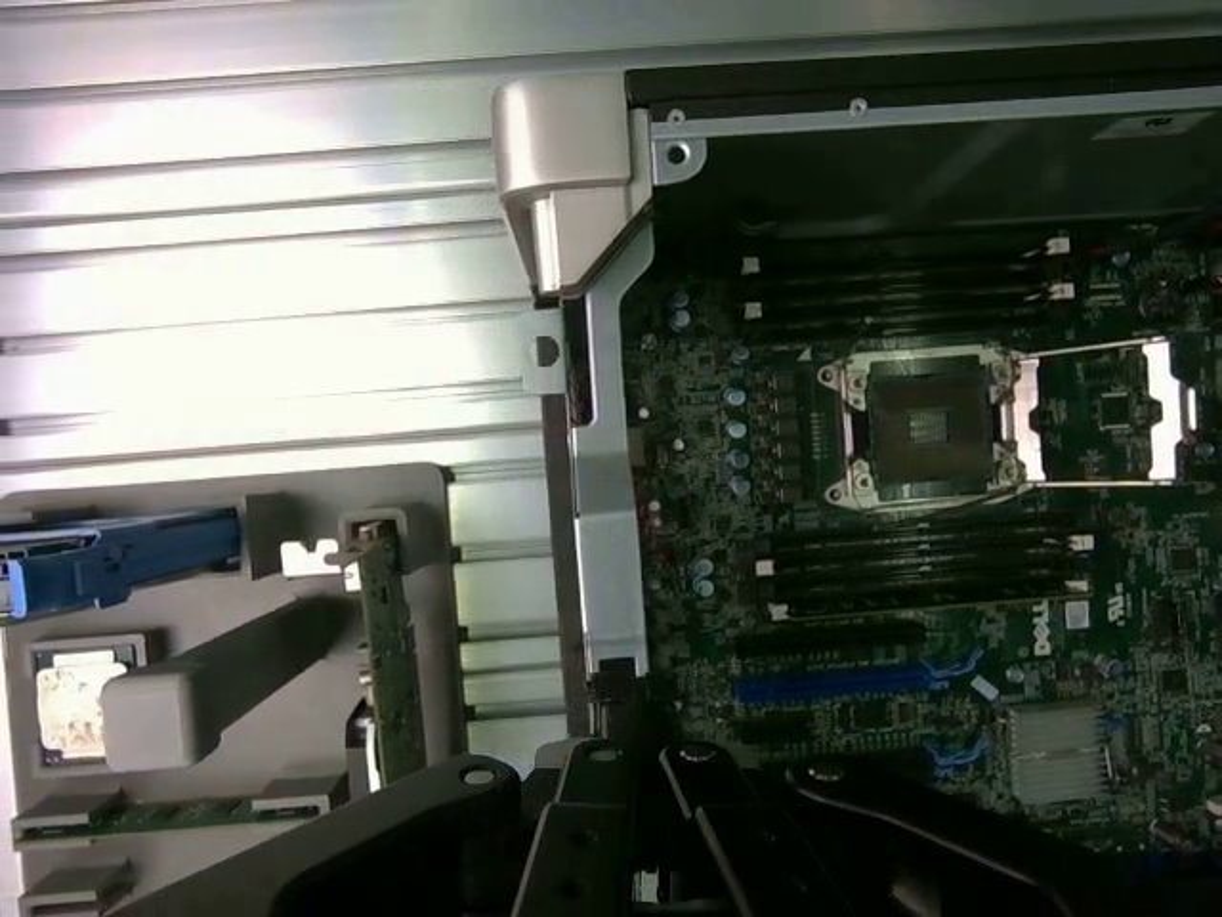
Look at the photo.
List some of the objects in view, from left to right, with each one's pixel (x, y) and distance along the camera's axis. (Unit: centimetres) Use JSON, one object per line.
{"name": "blue plastic bracket", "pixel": [71, 566], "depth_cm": 21.9}
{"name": "green circuit board", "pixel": [119, 816], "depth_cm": 35.2}
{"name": "gray foam tray", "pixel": [298, 730], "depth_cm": 36.7}
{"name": "green circuit board", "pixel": [394, 671], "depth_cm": 31.1}
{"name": "green circuit board", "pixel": [827, 560], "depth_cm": 35.2}
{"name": "computer chassis with motherboard", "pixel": [884, 423], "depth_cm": 35.3}

